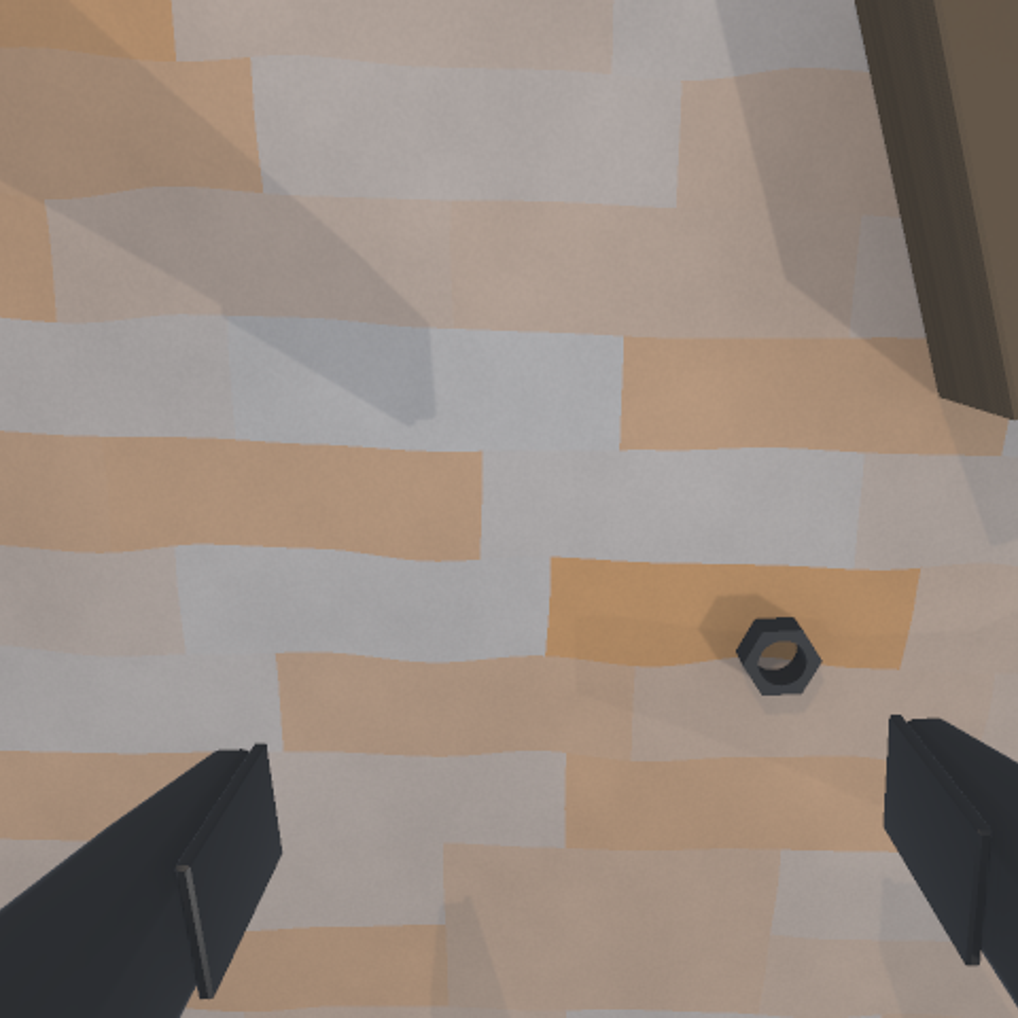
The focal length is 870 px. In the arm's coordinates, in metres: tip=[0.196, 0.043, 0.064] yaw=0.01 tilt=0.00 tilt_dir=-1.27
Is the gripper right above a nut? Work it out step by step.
Nut: at (787, 673)
Going straight down, the gripper lands at: (572, 611)
Error right in the image ≈ 0.041 m
Error up in the image ≈ -0.014 m
Image right, in the arm's axes = (cos(yaw), sin(yaw)) = (cos(0.01), sin(0.01)) = (1.000, 0.010)
Image up, in the arm's axes = (-sin(yaw), cos(yaw)) = (-0.010, 1.000)
Move = error right · image right + error up · image up = 0.041 · (1.000, 0.010) + (-0.014) · (-0.010, 1.000) = (0.041, -0.014) m
Target = tip + move = (0.196, 0.043) + (0.041, -0.014) = (0.237, 0.029) m
Length of the move = √(0.041² + (-0.014)²) = 0.043 m
Lined up (within 0.02 m)? 0.043 ≥ 0.02, so no
